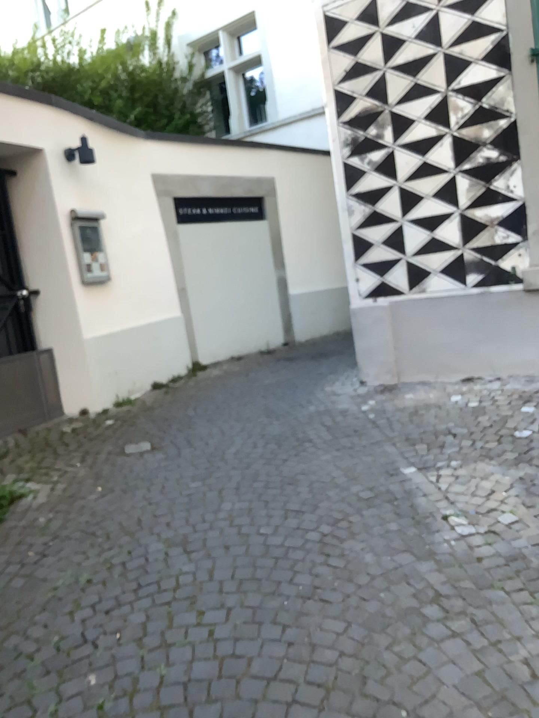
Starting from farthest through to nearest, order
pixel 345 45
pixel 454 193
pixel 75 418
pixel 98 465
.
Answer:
pixel 75 418 → pixel 345 45 → pixel 454 193 → pixel 98 465

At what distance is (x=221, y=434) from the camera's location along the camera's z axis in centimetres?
411

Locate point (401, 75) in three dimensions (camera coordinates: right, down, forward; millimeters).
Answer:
(934, -1931, 4250)

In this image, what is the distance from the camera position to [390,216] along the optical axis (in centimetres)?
452

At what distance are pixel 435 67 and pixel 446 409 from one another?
2308mm

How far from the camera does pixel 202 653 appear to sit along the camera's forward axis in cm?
190

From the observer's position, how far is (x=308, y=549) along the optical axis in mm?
2482

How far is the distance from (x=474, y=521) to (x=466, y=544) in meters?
0.18

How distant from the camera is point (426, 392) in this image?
4355 millimetres

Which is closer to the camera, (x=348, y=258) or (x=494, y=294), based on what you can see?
(x=494, y=294)

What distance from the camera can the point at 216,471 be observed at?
3449 millimetres

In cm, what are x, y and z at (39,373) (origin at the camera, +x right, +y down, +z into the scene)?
(-180, 17, 477)

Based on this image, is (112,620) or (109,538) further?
(109,538)

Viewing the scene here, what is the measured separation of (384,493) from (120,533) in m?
1.26

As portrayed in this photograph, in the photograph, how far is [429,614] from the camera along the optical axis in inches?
79.0

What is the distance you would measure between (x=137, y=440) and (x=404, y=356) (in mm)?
2101

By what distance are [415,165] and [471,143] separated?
0.41 meters

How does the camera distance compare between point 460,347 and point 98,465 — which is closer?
point 98,465

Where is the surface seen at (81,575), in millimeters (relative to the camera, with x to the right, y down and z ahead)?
(-754, 904, 2447)

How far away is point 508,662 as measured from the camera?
69.7 inches

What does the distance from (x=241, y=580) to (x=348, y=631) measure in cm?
49

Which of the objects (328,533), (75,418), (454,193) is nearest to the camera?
(328,533)

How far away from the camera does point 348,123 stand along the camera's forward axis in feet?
15.0
